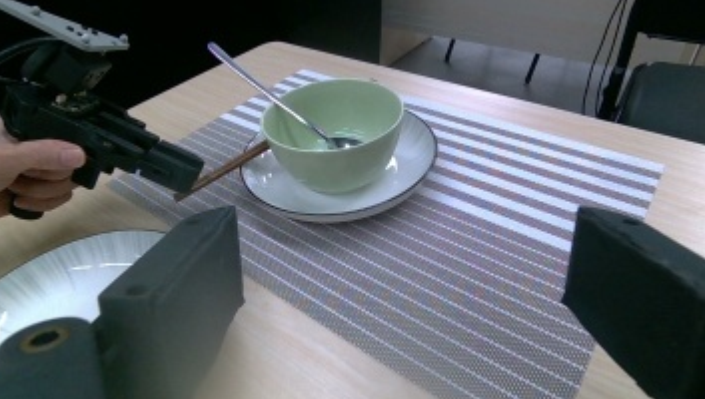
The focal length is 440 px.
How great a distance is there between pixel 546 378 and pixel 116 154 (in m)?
0.329

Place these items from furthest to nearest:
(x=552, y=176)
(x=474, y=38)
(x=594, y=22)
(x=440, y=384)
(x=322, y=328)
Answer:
(x=474, y=38) > (x=594, y=22) > (x=552, y=176) > (x=322, y=328) > (x=440, y=384)

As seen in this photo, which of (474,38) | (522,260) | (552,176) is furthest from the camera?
(474,38)

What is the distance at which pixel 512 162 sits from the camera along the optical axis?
40.8cm

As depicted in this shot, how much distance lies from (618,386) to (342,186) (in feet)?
0.763

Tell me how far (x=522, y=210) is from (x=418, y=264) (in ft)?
0.347

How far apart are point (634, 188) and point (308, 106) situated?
300mm

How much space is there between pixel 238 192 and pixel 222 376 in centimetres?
18.7

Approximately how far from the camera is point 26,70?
31.2cm

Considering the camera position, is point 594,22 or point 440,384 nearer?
point 440,384

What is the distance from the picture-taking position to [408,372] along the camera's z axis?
0.265 metres

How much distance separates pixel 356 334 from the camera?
0.289m

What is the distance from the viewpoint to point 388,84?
21.86 inches

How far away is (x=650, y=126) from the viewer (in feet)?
2.634

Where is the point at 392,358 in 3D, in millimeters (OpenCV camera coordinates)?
(25, 101, 273)

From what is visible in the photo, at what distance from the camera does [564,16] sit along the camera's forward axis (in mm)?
1401

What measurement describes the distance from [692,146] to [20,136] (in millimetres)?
565

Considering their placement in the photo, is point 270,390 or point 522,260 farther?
point 522,260

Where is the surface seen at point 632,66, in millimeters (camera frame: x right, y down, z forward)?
(883, -419, 1336)

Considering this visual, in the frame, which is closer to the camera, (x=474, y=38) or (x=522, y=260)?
(x=522, y=260)

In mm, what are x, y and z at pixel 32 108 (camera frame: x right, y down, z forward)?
(-221, -63, 305)

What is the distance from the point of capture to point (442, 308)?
0.972 ft

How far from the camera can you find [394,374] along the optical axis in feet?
0.871
